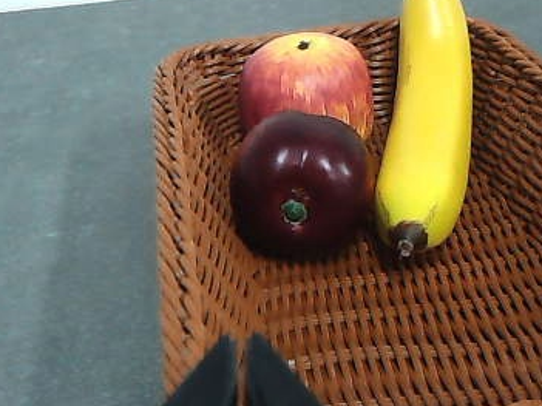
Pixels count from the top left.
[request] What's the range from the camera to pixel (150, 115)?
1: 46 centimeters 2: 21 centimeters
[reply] 1
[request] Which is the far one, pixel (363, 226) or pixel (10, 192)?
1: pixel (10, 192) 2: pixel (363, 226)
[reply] 1
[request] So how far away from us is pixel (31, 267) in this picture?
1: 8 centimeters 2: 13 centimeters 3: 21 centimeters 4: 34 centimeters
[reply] 4
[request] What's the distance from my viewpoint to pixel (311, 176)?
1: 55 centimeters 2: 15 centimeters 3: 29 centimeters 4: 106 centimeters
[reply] 3
